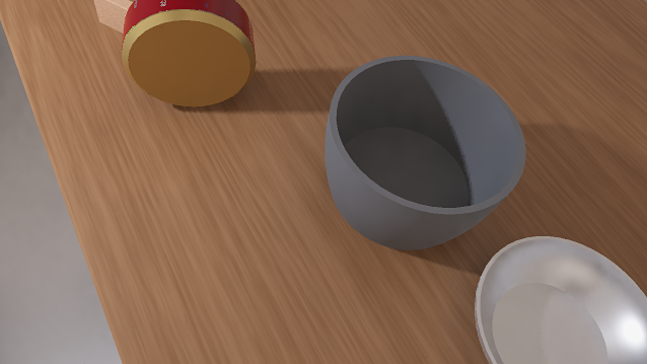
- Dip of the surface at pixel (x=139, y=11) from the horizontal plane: 41 degrees
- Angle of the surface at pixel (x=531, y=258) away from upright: 38 degrees
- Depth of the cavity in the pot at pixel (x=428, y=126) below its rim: 6 centimetres
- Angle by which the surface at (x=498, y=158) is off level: 84 degrees
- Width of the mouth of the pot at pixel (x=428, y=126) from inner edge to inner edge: 11 centimetres
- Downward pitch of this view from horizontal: 56 degrees
